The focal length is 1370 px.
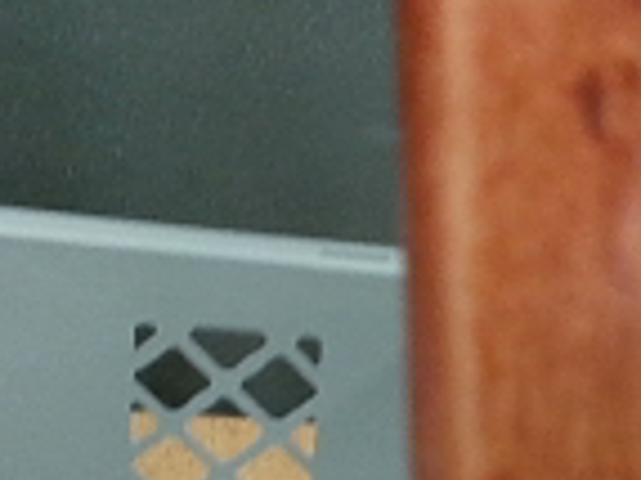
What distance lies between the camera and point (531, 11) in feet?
0.204

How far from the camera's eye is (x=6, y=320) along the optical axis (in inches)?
17.14

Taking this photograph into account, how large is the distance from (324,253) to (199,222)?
0.179 meters

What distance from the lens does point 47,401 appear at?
44.6 cm

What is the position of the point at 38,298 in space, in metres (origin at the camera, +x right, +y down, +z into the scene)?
(-0.087, 0.018, 0.432)

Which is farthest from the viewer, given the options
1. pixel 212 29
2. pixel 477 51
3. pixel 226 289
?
pixel 212 29

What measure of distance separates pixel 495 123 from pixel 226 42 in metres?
0.504

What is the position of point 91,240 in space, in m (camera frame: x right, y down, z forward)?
(-0.069, 0.000, 0.424)

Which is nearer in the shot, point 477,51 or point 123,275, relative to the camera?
point 477,51

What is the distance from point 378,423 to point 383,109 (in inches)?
6.83

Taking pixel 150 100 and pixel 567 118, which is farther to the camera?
pixel 150 100

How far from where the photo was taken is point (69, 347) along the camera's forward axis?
438 millimetres

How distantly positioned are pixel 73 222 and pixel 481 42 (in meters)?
0.378

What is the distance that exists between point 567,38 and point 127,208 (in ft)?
1.766

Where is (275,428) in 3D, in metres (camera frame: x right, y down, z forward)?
(-0.015, 0.061, 0.444)

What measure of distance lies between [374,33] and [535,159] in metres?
0.501

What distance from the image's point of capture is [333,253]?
1.394 feet

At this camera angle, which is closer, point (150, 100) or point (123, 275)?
point (123, 275)

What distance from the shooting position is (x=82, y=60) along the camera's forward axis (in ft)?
1.849

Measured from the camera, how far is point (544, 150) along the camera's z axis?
0.063 metres

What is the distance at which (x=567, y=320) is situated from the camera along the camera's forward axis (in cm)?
6.5

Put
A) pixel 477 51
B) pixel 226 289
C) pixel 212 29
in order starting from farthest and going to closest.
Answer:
pixel 212 29 > pixel 226 289 > pixel 477 51

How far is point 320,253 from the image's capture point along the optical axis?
16.71 inches
